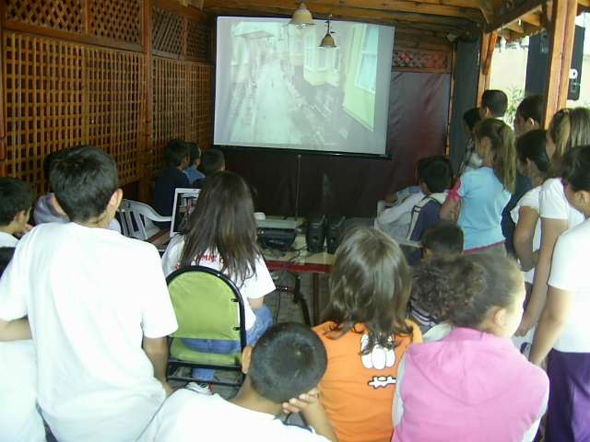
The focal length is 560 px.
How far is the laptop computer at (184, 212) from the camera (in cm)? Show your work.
Edge pixels: (179, 188), (172, 237)
Physical size ≈ 26.8 cm
Size in the image = √((179 - 172)² + (237 - 188)²) = 49 px
Distance = focal length × physical size / size in the image = 560 × 26.8 / 49 = 306.3 cm
